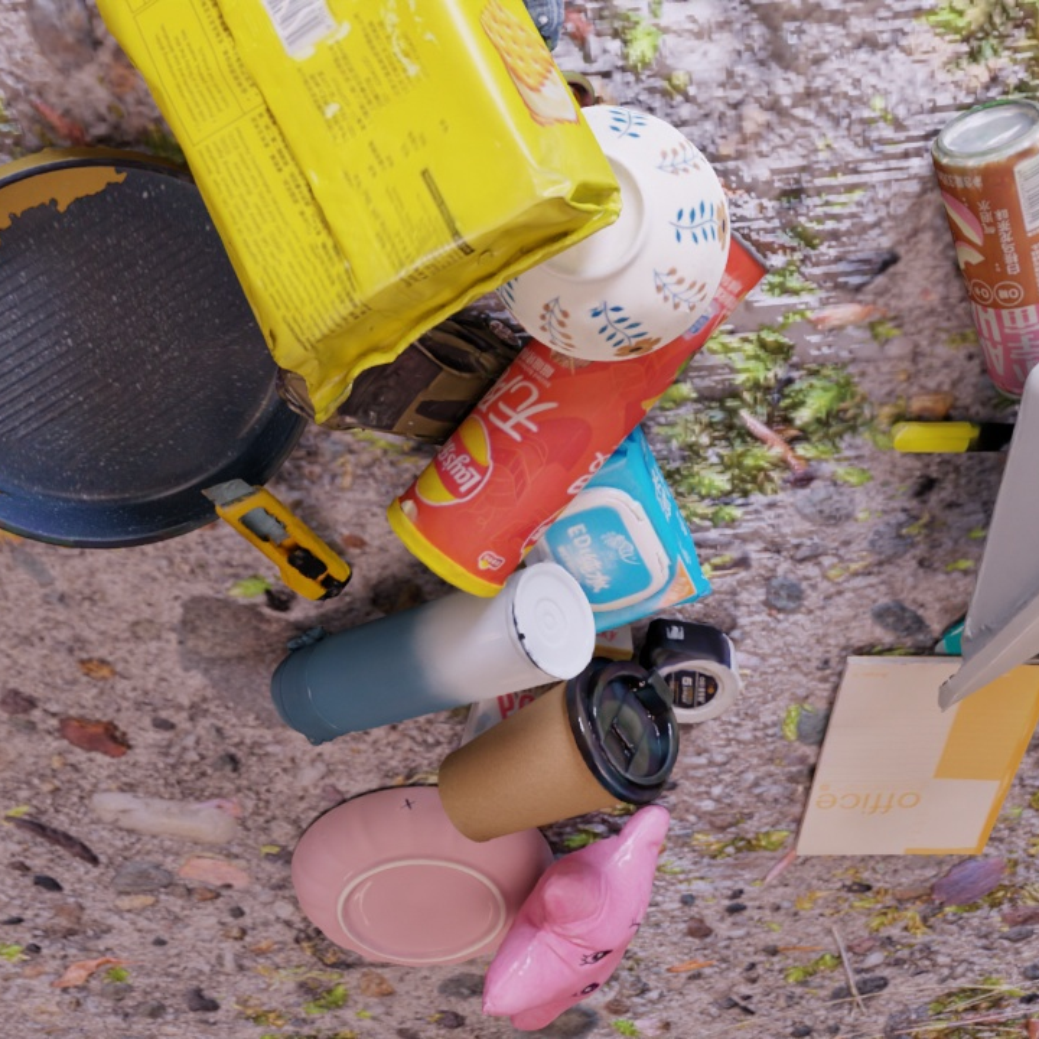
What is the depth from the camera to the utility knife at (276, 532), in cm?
72.3
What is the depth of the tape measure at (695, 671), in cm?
84.4
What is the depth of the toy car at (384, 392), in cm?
65.7
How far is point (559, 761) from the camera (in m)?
0.766
